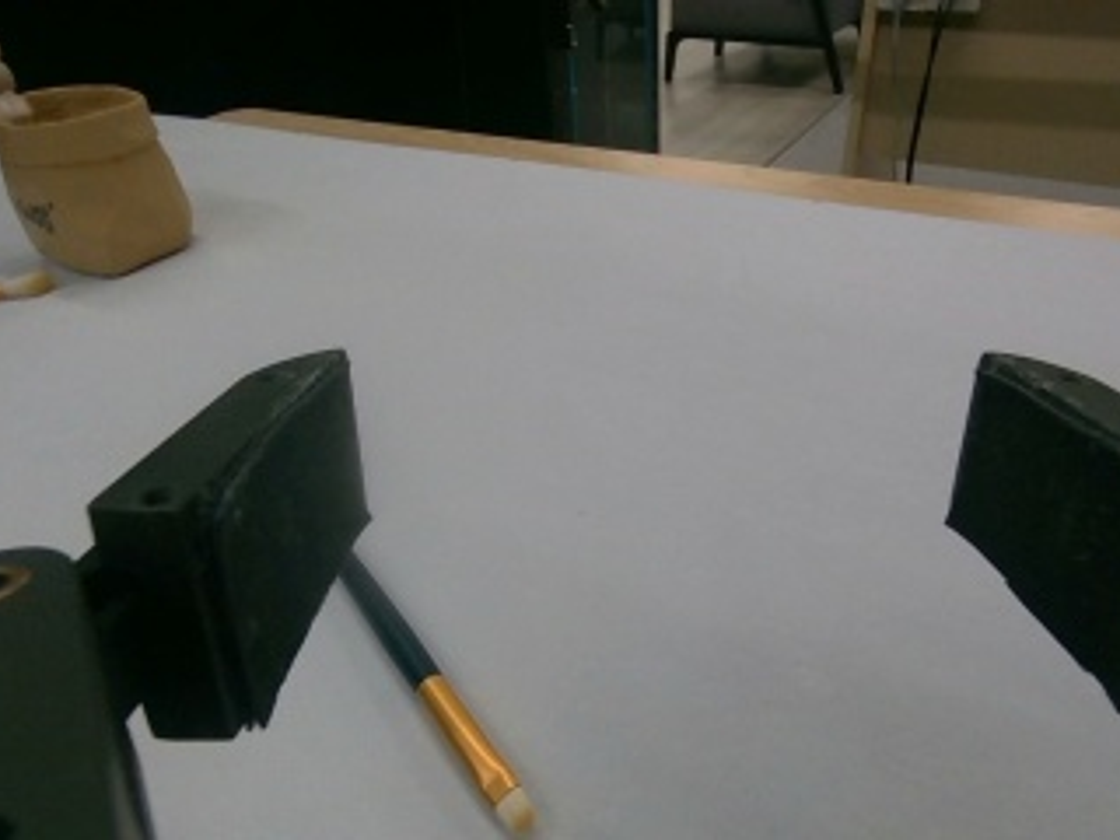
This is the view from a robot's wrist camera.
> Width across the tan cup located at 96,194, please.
About 3 in.
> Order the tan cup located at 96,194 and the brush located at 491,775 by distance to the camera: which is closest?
The brush.
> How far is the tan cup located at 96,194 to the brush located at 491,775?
About 14 in.
